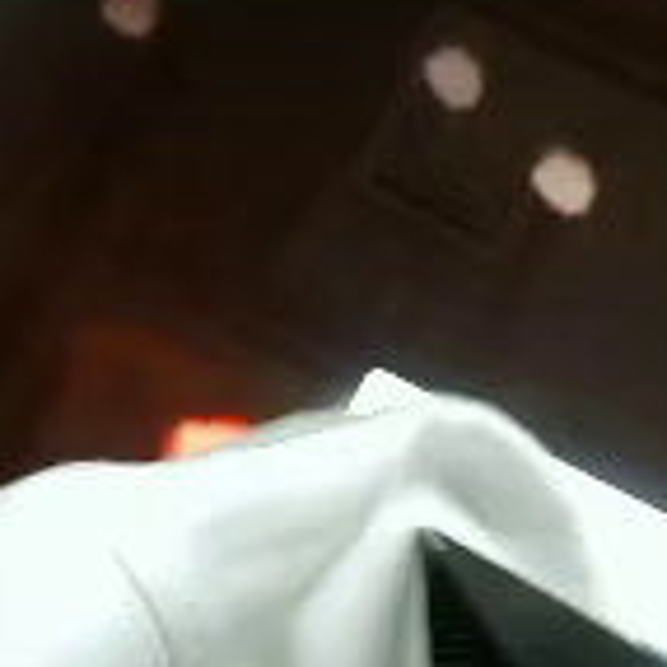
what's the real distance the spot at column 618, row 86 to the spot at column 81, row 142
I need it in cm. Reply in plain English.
The Euclidean distance from the spot at column 618, row 86 to the spot at column 81, row 142 measures 11.9cm.
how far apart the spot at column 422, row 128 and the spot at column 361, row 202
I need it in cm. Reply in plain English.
The estimated distance from the spot at column 361, row 202 to the spot at column 422, row 128 is 2.3cm.
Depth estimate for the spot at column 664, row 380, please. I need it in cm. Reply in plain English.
As far as I can tell, the spot at column 664, row 380 is 22.3cm from the camera.
